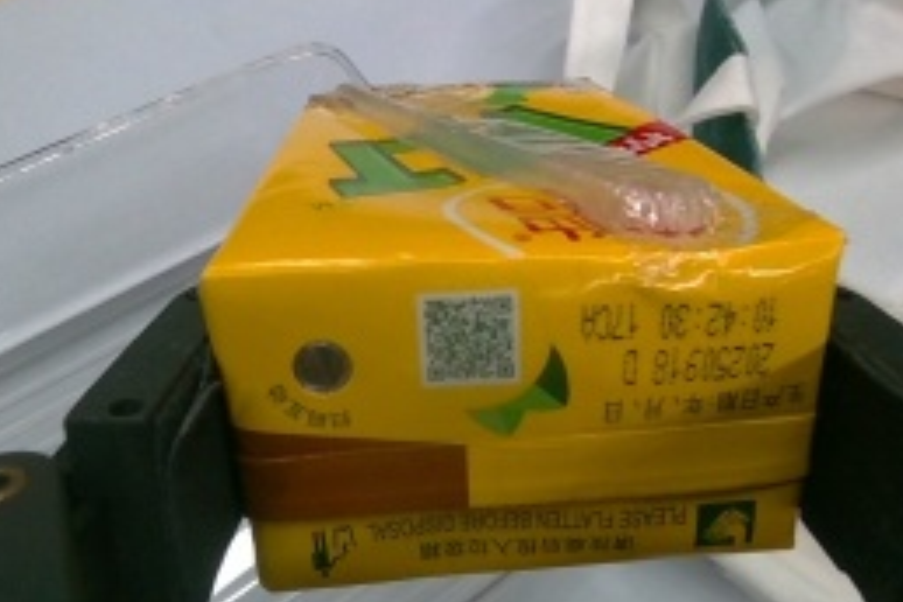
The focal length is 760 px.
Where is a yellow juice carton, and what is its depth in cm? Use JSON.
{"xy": [523, 379], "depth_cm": 7.7}
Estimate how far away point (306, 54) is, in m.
0.334
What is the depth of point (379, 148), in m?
0.113
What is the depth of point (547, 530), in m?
0.083
